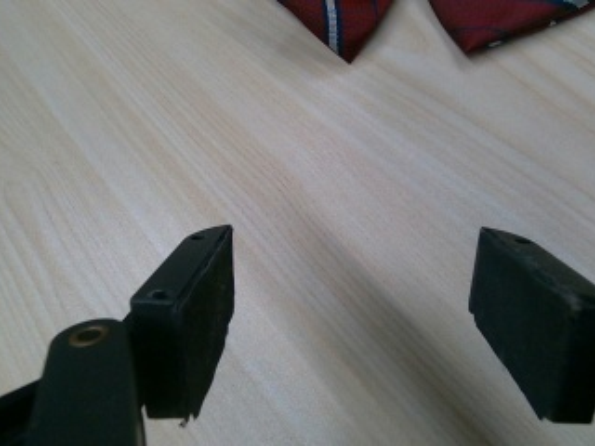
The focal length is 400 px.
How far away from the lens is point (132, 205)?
166 millimetres

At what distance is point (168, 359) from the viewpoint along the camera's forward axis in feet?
0.225

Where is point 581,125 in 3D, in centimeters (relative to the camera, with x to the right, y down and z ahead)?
(9.9, -3.4, 13.7)

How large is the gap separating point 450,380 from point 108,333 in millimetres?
101

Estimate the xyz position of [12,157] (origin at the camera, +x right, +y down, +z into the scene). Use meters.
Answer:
(-0.130, -0.030, 0.188)

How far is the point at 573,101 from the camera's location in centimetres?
14.0

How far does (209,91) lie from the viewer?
0.577ft

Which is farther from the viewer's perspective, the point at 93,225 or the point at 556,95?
the point at 93,225

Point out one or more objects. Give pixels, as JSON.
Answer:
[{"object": "red striped bow tie", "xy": [341, 21]}]

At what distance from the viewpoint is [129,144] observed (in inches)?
6.94

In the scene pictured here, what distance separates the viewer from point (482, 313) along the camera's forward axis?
9.3 centimetres

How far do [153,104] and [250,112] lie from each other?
0.151 ft

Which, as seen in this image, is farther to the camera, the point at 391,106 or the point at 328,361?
the point at 391,106

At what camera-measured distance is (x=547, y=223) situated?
130mm

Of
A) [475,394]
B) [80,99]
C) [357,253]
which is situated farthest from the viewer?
[80,99]

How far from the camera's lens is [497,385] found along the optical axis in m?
0.119

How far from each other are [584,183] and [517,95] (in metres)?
0.039

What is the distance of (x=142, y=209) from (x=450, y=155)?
0.398 ft
